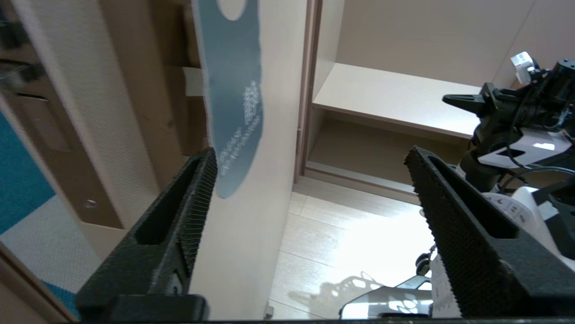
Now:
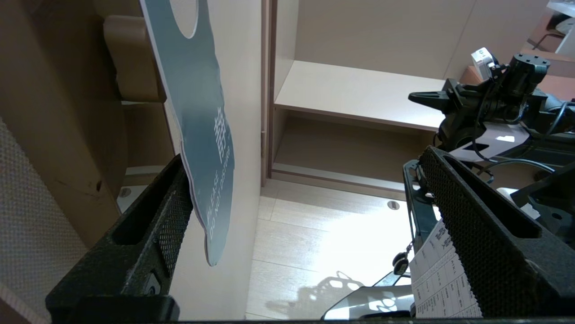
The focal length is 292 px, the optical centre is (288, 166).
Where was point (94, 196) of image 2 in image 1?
[165, 132]
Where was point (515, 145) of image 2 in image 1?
[554, 153]
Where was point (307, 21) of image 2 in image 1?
[351, 25]
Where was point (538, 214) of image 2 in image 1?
[556, 211]
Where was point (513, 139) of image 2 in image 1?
[552, 147]
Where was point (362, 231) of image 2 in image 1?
[390, 235]
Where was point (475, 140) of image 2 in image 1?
[510, 146]
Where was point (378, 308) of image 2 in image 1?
[398, 308]
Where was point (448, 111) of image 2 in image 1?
[483, 115]
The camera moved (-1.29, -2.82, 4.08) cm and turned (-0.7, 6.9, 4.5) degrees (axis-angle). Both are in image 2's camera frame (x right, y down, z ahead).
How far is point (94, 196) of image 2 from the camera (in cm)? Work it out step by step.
Match in image 1: (165, 132)
Lens distortion: small
Without the rotation = (165, 132) rotated by (0.7, -6.9, -4.5) degrees = (118, 138)
Disparity in y = 138 - 196 = -58 px
Pixels from centre = 138 - 166 = -28 px
Depth = (focal length * move down - pixels from centre * move ahead) / disparity = (292 * (-2.82) - (-28) * 4.08) / (-58) = (-823.44 - (-114.24)) / (-58) = -709.2 / (-58) = 12.2 cm
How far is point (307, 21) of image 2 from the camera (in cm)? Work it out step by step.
Match in image 1: (351, 25)
Lens distortion: small
Without the rotation = (351, 25) rotated by (0.7, -6.9, -4.5) degrees = (304, 20)
Disparity in x = 304 - 307 = -3 px, too small to triangulate
Depth ~ 135.6 cm
